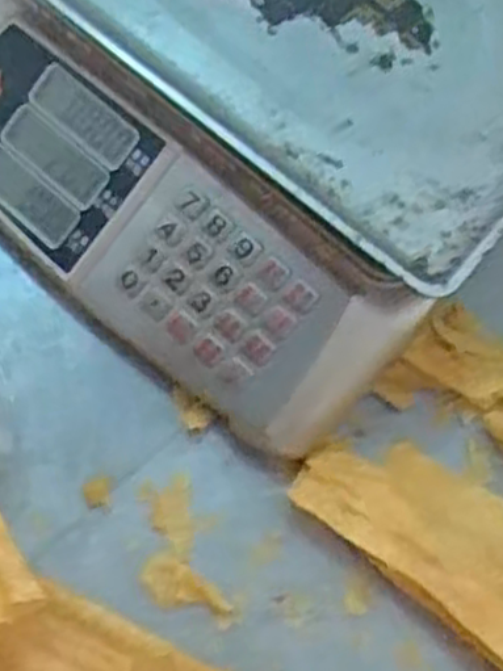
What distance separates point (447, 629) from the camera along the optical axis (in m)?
0.541

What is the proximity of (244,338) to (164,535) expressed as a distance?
4.92 inches

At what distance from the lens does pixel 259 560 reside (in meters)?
0.551

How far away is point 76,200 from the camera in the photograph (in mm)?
570

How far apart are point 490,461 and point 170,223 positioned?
0.240 metres

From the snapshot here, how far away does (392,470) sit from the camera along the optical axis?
567 millimetres

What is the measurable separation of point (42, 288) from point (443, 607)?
306mm

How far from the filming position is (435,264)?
51.2 cm

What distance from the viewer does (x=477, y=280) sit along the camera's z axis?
635mm

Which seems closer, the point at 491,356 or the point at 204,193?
the point at 204,193

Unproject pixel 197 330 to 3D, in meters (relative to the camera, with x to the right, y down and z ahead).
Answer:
(-0.032, -0.003, 0.558)

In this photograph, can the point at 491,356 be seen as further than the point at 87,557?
Yes

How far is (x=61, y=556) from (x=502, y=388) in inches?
11.23

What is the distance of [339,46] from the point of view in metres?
0.561

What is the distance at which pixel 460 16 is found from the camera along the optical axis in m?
0.578

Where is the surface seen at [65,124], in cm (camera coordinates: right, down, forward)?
(-11.2, -12.7, 56.3)

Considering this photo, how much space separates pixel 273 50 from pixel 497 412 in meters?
0.255

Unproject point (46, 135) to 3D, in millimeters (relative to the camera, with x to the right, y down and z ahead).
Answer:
(-124, -121, 566)

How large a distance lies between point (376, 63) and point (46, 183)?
0.208 m

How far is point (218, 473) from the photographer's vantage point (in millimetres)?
570
